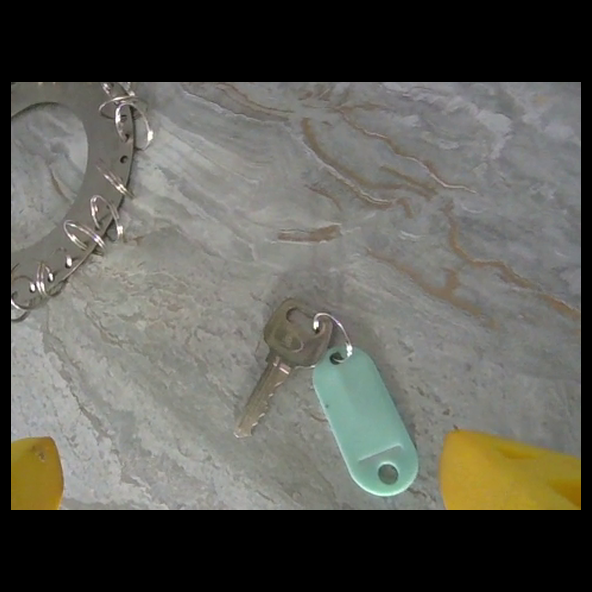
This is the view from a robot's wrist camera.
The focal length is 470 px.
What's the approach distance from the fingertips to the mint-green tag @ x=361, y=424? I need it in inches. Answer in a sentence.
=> To be level with the mint-green tag @ x=361, y=424, the gripper must still advance 1.8 inches.
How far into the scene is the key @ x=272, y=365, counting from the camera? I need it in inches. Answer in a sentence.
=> The key @ x=272, y=365 appears at a camera distance of 6.6 inches.
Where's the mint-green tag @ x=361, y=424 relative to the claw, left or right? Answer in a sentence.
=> In this image, the mint-green tag @ x=361, y=424 sits on the gripper's right.
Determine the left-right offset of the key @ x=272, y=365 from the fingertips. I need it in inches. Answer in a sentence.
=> To line the gripper up with the key @ x=272, y=365, it needs to move 0.4 inches right.
